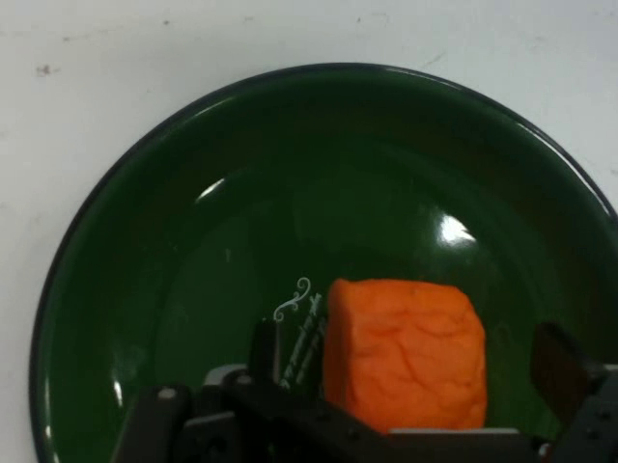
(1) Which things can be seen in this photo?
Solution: An orange block, a dark green dish with pale writing, a dark gripper and a scuffed white surface.
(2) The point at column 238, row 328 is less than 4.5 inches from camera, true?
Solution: No
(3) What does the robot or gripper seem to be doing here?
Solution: It seems to be picking up a block from a dish or placing it there.
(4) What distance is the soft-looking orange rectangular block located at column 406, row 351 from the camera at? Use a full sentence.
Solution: The estimated depth of the soft-looking orange rectangular block located at column 406, row 351 from the camera is 7.1 inches.
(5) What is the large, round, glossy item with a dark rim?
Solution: A green plate or shallow bowl.
